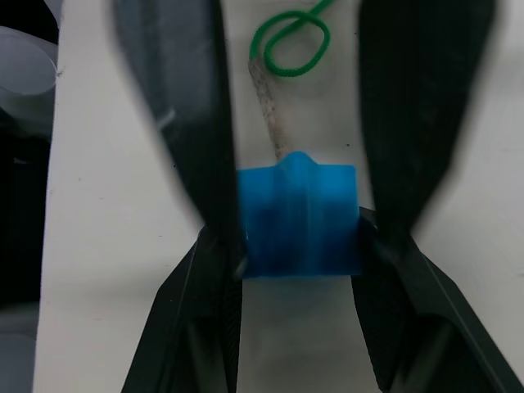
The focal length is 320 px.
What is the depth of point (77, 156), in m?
0.110
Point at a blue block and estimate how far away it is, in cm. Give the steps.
Position in the image: (300, 219)
Edges: (296, 151), (302, 277)
Size in pixels = sqrt((302 - 296)^2 + (277 - 151)^2) = 126 px
Physical size ≈ 3.0 cm
Depth = focal length * physical size / size in pixels = 320 * 3.0 / 126 = 7.6 cm
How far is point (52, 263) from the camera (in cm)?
10.0
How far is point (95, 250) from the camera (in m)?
0.100
